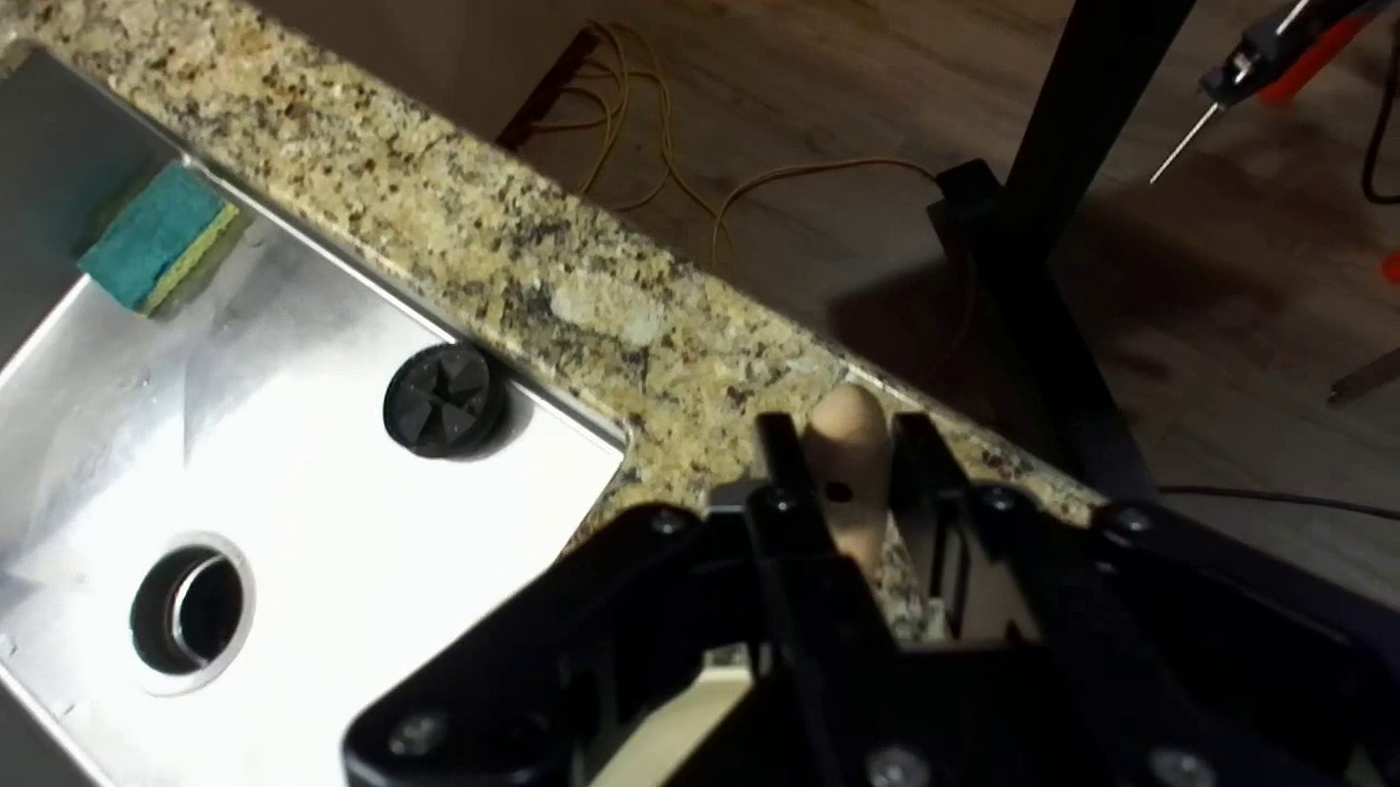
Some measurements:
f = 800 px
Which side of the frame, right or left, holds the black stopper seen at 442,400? left
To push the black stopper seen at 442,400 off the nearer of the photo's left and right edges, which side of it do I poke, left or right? right
